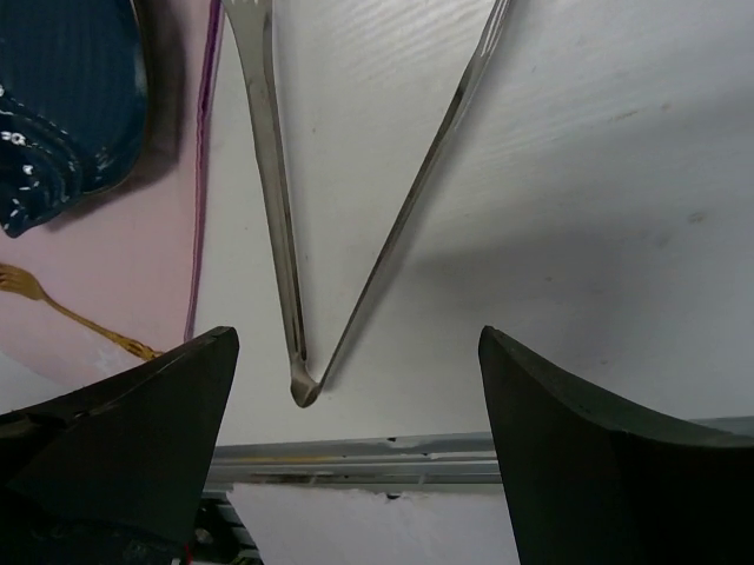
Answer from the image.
Operator: If the gripper were to line up with the dark blue leaf-shaped dish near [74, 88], would it shift left or right?
Robot: left
Operator: would 190 mm of forward travel leave the gripper short of the dark blue leaf-shaped dish
Robot: no
Operator: left or right to line up w/ the gold fork?
Robot: left
Operator: What's the camera depth reading for the gold fork? (Unit: millimeters)
Robot: 366 mm
